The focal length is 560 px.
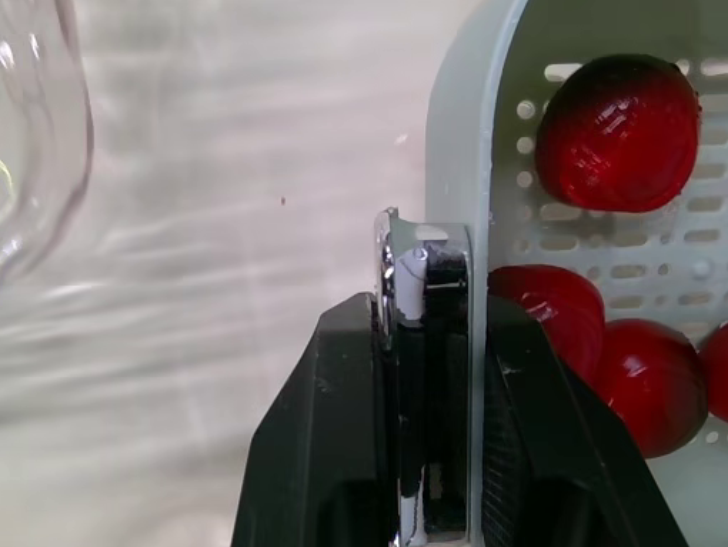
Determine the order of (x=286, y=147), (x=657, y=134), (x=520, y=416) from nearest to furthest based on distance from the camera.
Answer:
1. (x=520, y=416)
2. (x=657, y=134)
3. (x=286, y=147)

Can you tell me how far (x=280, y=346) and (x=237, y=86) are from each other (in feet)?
0.225

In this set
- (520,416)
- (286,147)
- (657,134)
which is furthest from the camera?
(286,147)

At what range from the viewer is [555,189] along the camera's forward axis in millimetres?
125

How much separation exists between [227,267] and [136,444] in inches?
2.19

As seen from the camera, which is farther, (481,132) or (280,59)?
(280,59)

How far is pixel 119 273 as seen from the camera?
142 mm

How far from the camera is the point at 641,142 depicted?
0.363 ft

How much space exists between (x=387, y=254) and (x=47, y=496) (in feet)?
0.444

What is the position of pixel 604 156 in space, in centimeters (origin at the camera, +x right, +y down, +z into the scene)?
(4.9, -2.4, 11.2)

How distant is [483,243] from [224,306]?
0.094m

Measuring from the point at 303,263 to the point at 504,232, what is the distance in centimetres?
5.3

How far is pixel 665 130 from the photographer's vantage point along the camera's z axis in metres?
0.111

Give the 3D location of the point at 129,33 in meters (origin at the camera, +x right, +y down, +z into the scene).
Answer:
(-0.056, -0.057, 0.131)

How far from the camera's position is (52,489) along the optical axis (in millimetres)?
152

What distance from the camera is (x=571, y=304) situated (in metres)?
0.121

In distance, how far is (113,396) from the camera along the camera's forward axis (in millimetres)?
150

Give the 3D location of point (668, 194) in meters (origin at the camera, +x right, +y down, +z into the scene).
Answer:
(0.066, -0.017, 0.119)

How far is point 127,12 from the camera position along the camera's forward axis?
13.0cm

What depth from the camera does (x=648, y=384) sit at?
0.127 m

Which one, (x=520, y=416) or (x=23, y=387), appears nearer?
(x=520, y=416)

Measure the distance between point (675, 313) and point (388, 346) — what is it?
0.347ft

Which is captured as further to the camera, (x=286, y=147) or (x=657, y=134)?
(x=286, y=147)
